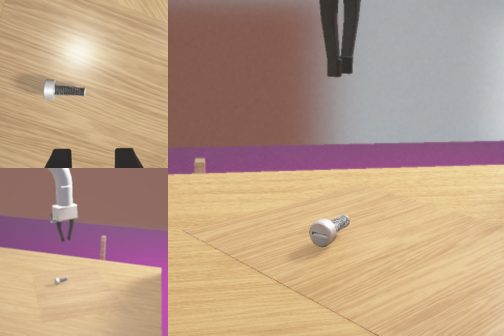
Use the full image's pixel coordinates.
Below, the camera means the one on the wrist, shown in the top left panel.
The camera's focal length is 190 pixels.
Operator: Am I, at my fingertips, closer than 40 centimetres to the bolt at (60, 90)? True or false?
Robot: true
